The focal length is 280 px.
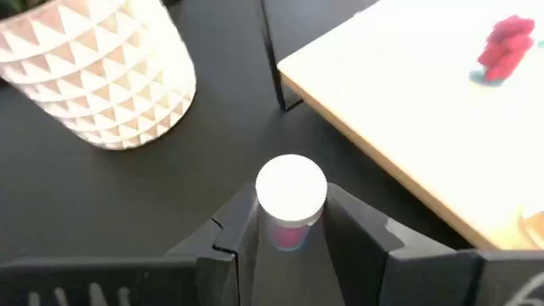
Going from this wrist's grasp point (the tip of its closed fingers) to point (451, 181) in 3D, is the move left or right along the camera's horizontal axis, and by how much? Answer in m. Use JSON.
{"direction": "right", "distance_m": 0.082}

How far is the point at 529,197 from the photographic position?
0.128 m

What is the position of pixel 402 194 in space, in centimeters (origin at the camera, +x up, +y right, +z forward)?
(-2.7, 8.9, 18.6)

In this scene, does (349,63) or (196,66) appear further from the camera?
(196,66)

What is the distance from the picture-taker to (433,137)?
0.155 m

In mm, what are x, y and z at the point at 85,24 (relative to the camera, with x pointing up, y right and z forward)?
(81, -115, 171)

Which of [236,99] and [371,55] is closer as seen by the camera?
[371,55]

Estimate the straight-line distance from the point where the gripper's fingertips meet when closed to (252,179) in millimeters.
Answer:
108

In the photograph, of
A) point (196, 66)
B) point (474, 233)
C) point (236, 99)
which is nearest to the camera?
point (474, 233)

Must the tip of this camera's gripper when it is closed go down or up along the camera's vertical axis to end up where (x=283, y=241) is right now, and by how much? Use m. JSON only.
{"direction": "down", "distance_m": 0.021}

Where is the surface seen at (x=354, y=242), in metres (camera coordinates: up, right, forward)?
(-0.024, 0.023, 0.075)

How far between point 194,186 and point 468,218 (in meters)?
0.179

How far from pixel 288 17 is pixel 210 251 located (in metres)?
0.328

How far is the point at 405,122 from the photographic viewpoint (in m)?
0.164

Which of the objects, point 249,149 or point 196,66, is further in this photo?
point 196,66

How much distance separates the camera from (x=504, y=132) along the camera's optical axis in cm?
14.8

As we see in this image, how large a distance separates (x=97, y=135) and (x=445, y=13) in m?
0.300

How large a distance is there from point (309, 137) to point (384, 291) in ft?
0.564

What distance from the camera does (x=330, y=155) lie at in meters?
0.214

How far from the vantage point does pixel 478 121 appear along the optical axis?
0.510 feet

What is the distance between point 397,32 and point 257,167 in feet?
0.487

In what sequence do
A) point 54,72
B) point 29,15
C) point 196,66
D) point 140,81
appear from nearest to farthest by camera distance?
point 29,15 → point 54,72 → point 140,81 → point 196,66

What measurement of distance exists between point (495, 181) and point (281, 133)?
145 millimetres

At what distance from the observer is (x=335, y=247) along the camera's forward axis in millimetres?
90

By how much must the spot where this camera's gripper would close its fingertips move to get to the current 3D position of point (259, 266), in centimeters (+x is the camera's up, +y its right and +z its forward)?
(-5.4, -1.7, 6.8)

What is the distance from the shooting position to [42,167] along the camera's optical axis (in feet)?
0.867

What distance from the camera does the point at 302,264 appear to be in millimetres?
174
